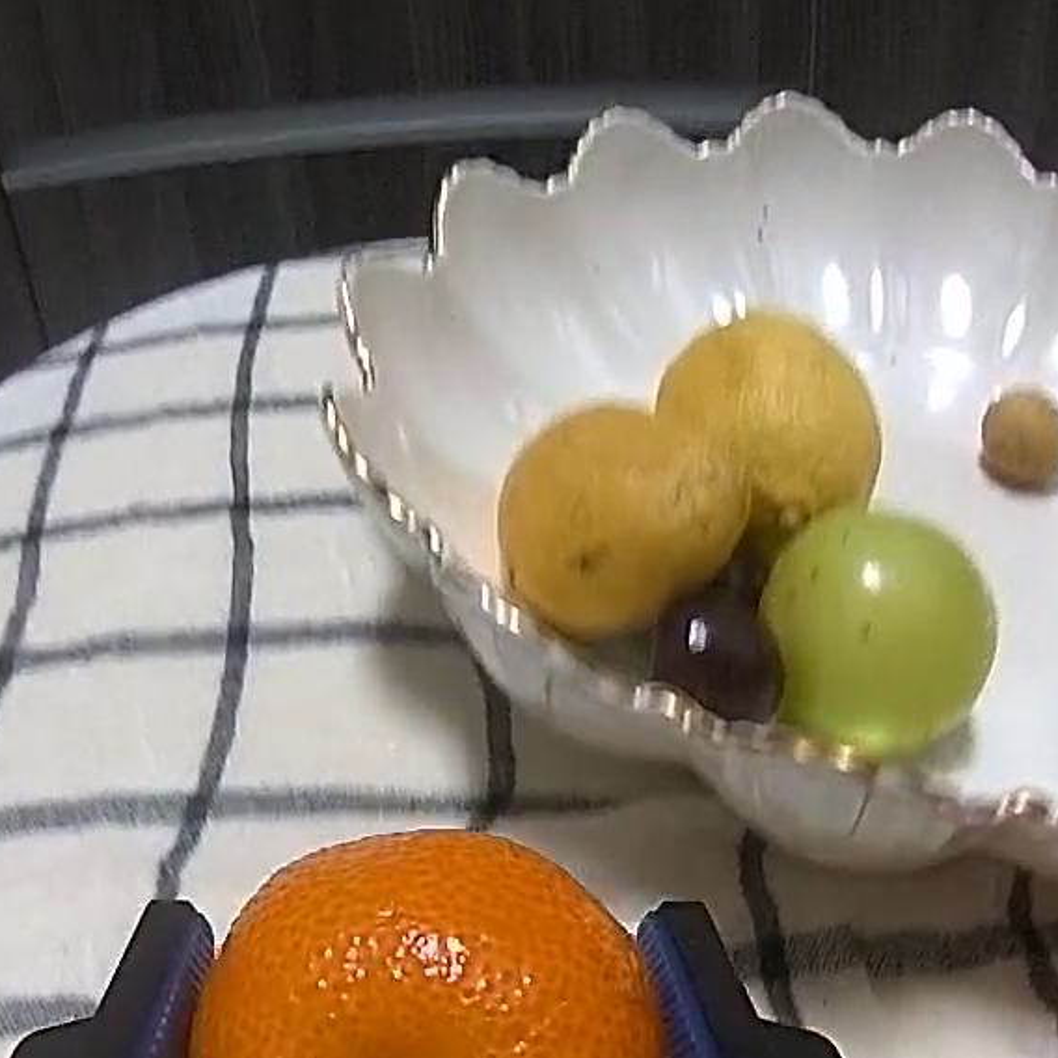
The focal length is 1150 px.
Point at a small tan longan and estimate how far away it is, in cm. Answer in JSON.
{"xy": [1030, 436], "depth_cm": 27.5}
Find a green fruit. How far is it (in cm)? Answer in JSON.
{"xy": [876, 604], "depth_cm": 20.1}
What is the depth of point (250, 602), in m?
0.289
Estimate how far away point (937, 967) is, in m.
0.198
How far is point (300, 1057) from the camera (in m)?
0.095
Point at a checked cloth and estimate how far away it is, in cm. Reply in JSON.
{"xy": [120, 654], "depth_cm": 28.0}
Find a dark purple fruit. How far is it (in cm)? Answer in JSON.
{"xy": [710, 645], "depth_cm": 20.6}
